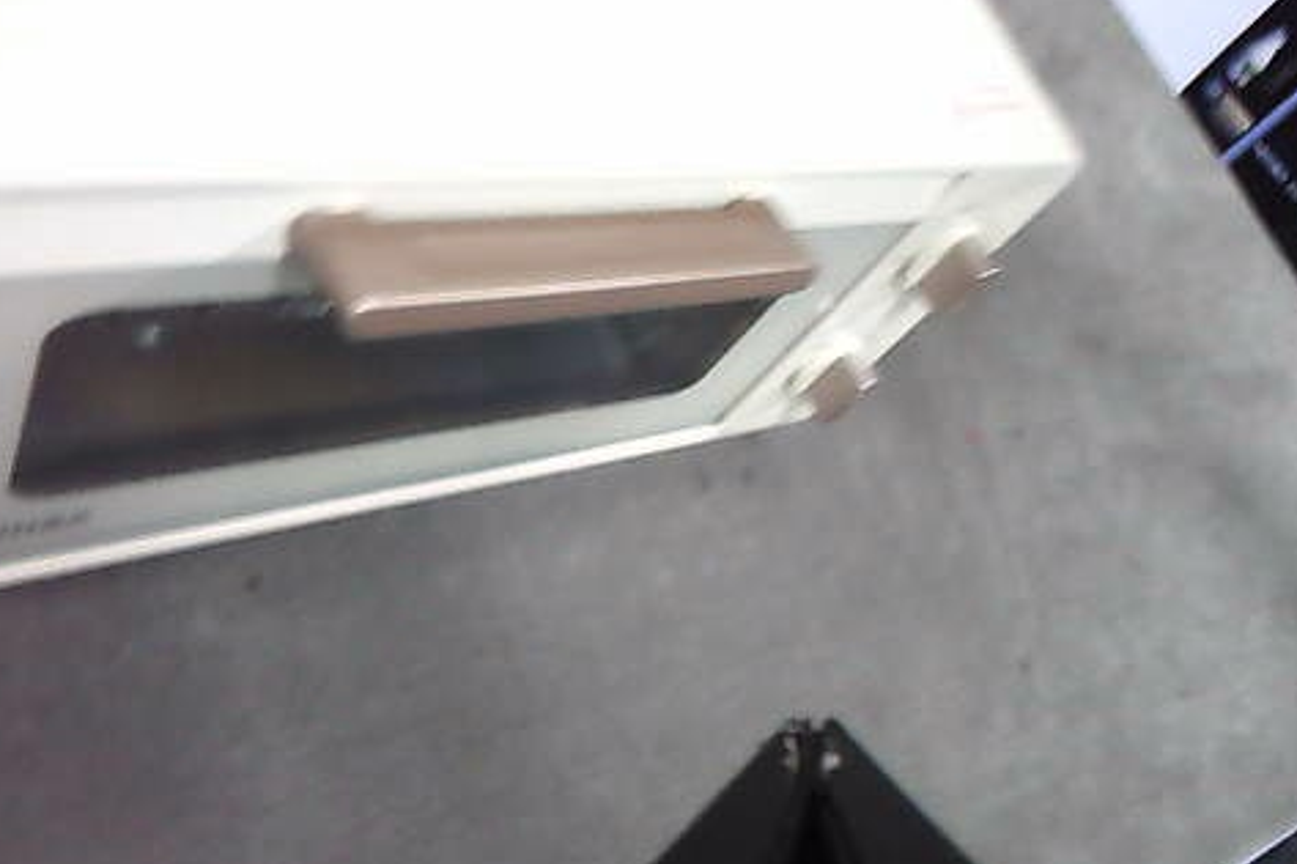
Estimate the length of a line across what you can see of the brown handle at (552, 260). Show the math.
Real span ≈ 2.5 cm
Opposite edges: (551, 214), (554, 318)
Apparent span = √((554 − 551)² + (318 − 214)²) = 104 px
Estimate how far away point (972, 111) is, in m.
0.40
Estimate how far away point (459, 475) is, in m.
0.44
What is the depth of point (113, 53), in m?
0.23
